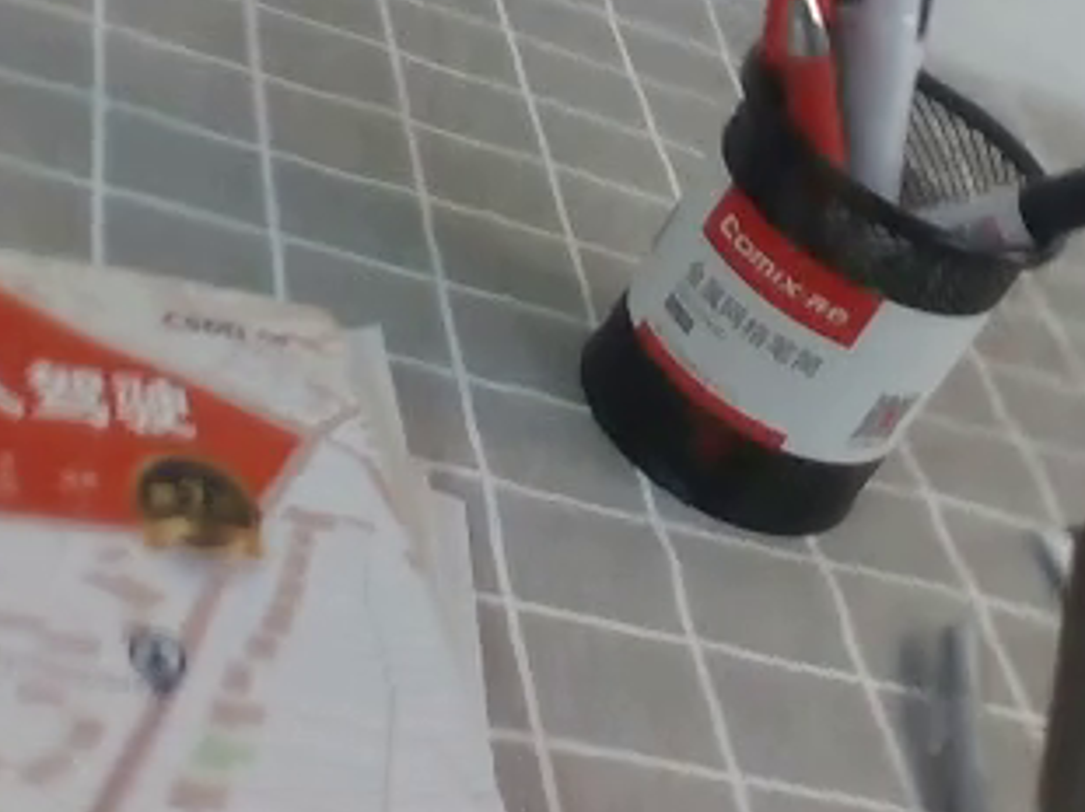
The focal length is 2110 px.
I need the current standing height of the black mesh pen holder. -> Approx. 10.1 centimeters.
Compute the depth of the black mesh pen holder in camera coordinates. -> Approx. 50.6 centimeters.
